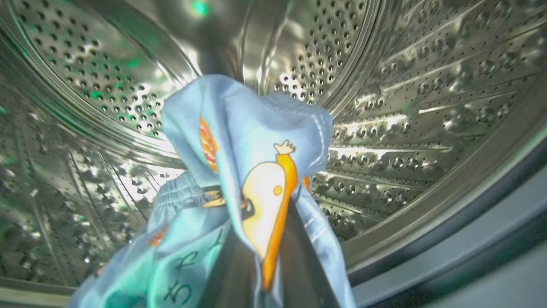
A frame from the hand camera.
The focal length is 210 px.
What is the distance between the camera and point (365,105)?
Depth: 13.0 inches.
hey which is further back, point (111,22) or point (101,102)
I think point (101,102).
distance camera point (415,114)
I'd estimate 9.8 inches.
